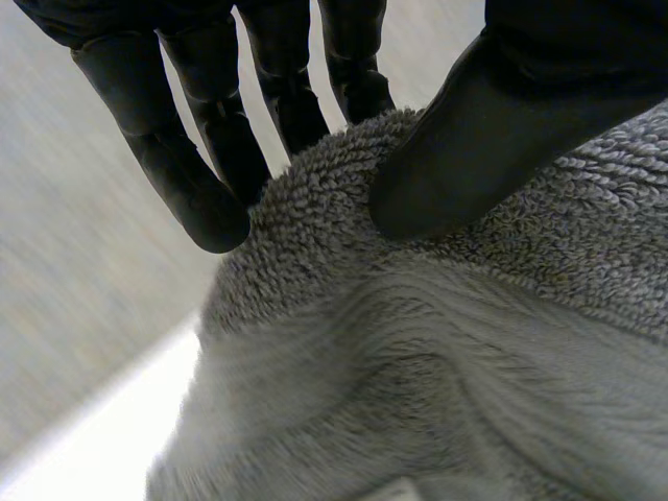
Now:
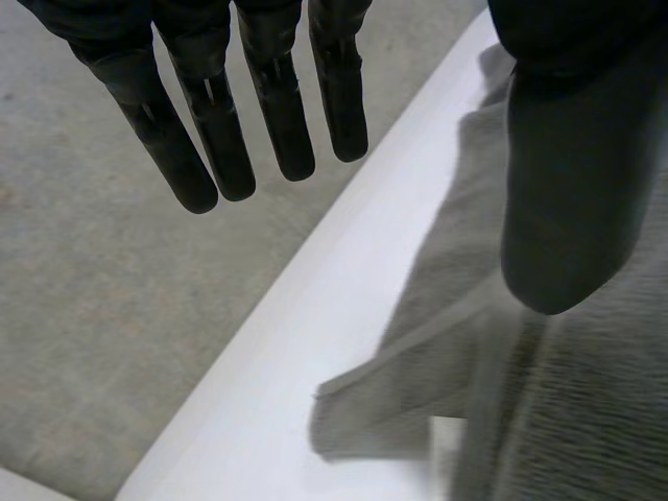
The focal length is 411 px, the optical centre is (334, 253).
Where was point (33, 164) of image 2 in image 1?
out of view
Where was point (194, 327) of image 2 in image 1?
[105, 337]
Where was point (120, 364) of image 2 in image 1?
[1, 363]
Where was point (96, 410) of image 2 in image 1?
out of view
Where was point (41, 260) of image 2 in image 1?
out of view
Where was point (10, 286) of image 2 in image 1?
out of view
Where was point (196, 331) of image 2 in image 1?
[106, 342]
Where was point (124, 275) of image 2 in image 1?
[37, 262]
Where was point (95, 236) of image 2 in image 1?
[12, 210]
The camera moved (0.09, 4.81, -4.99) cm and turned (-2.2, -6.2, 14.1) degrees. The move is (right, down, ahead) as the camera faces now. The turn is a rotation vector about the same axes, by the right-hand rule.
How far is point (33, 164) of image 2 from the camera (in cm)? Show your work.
Same point in image 1: out of view, so can't triangulate
Estimated depth ≈ 60.1 cm
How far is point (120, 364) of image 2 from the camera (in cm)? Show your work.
Same point in image 1: (1, 363)
Lens distortion: small
Without the rotation = (1, 363) rotated by (2.2, 6.2, -14.1) degrees = (103, 405)
Parallax in y = 405 − 364 = 41 px
Pixels from centre = 405 − 253 = 152 px
Depth = (focal length × move down − pixels from centre × move ahead) ÷ parallax = (411 × 4.81 − 152 × (-4.99)) ÷ 41 = (1976.91 − (-758.48)) ÷ 41 = 2735.39 ÷ 41 = 66.7 cm
